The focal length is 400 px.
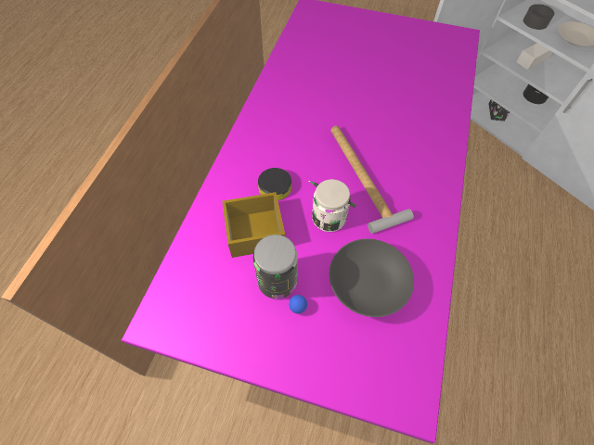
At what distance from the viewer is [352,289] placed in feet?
2.914

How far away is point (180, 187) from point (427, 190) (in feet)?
2.510

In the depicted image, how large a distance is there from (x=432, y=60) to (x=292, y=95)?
1.594ft

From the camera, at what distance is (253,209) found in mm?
976

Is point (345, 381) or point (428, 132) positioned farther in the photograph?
point (428, 132)

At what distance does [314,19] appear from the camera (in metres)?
1.408

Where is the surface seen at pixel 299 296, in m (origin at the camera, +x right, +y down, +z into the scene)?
(0.005, 0.156, 0.846)

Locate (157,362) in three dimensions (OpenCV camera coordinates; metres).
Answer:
(-0.501, 0.504, 1.431)

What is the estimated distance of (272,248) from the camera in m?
0.780

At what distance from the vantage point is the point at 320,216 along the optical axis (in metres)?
0.917

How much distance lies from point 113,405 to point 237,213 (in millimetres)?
890

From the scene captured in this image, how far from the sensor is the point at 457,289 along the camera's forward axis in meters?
1.586

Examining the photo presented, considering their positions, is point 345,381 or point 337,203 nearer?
point 345,381

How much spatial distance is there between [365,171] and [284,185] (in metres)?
0.216

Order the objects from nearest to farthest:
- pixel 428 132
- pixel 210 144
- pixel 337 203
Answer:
pixel 337 203
pixel 428 132
pixel 210 144

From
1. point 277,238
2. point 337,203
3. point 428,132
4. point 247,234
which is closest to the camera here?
point 277,238

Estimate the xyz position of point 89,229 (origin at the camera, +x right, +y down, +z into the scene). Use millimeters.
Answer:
(-470, 16, 904)

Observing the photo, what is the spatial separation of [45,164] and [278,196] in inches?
57.74

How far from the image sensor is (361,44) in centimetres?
133.7

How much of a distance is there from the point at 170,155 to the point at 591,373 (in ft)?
5.343

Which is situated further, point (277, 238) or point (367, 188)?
point (367, 188)

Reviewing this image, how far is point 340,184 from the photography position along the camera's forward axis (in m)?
0.906

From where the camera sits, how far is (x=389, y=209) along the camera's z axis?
0.975m
